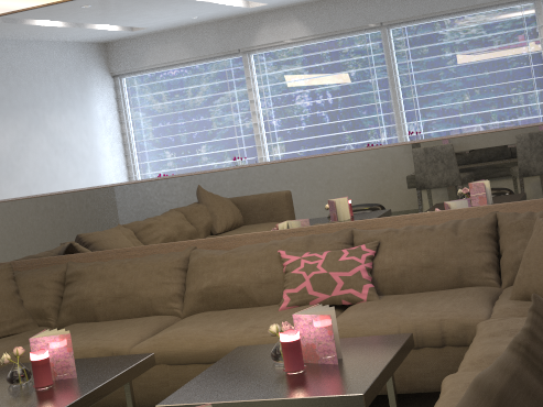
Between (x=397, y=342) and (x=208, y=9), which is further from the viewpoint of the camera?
(x=208, y=9)

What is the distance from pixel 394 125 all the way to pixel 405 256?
717cm

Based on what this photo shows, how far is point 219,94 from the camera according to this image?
11.9 meters

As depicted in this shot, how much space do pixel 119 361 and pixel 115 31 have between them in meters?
7.85

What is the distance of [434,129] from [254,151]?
7.27 ft

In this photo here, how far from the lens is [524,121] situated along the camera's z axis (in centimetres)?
1066

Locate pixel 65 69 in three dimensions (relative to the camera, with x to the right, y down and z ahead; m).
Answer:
(-2.39, -1.55, 11.25)

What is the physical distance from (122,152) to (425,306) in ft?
29.1

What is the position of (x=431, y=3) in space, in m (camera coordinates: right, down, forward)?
(1.79, -2.23, 10.67)

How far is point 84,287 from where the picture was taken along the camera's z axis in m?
4.74

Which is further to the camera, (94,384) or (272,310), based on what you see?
(272,310)

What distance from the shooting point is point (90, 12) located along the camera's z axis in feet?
30.2

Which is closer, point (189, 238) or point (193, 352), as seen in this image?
point (193, 352)

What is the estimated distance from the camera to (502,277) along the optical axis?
403 centimetres

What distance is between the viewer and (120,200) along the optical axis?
4985 mm

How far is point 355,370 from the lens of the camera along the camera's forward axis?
3057 mm

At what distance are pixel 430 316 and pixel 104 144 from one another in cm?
869

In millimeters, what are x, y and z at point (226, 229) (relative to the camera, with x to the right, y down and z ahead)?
(-219, 122, 4798)

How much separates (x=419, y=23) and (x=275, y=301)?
7170mm

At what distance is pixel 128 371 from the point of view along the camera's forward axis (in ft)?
11.8

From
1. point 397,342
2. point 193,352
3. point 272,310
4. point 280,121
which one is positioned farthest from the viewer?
point 280,121

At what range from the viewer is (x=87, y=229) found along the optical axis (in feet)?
16.6

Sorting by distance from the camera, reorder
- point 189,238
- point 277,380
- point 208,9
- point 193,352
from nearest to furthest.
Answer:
1. point 277,380
2. point 193,352
3. point 189,238
4. point 208,9
